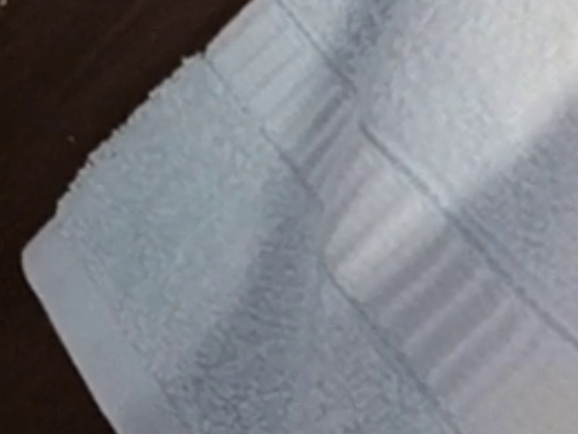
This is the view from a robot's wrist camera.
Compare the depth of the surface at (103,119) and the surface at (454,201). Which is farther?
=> The surface at (103,119).
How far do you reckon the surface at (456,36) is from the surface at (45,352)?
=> 5.6 in.
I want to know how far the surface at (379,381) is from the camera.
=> 6.2 in.
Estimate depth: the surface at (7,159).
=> 8.5 in.
